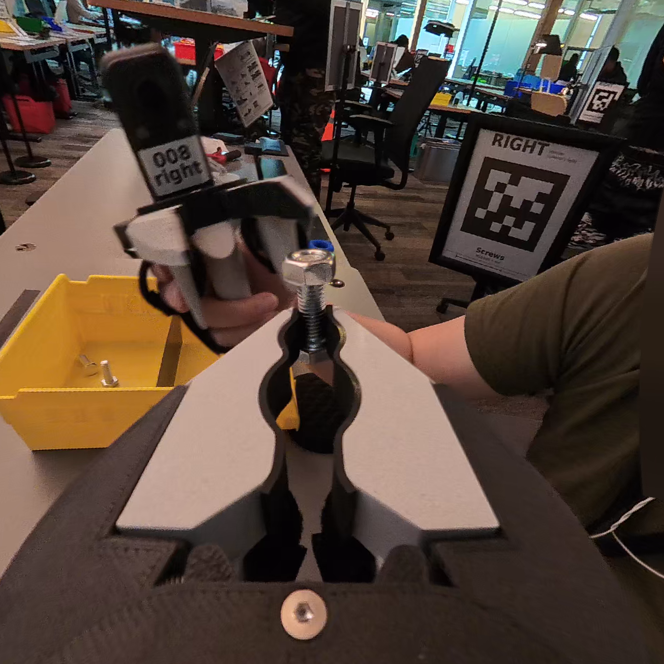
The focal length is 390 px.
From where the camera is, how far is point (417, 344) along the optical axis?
18.88 inches

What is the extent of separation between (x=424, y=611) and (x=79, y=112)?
5.989 meters

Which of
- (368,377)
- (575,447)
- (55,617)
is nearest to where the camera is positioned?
(55,617)

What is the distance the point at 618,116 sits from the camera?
309.6 cm

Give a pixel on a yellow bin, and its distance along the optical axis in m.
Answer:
[80,363], 0.501 m

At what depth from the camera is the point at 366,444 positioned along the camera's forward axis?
0.258 ft

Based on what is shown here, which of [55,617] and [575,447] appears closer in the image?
[55,617]

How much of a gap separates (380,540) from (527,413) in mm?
1686

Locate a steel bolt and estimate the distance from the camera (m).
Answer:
(310, 314), 0.132 m

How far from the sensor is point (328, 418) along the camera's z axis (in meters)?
0.472

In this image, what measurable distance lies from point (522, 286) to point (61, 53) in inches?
232.31

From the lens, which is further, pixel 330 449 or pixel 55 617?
pixel 330 449

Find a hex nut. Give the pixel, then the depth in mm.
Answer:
(308,269), 122 mm

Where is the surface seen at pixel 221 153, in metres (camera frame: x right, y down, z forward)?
(-0.417, -0.669, 1.473)

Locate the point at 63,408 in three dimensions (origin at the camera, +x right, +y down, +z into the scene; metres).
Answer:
(-0.253, 0.073, 0.352)

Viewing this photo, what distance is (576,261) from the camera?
15.40 inches

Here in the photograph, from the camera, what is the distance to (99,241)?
2.778ft

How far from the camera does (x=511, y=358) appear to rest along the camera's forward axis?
1.341ft

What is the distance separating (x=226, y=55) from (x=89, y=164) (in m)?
1.782

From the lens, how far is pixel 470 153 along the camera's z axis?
2.516ft
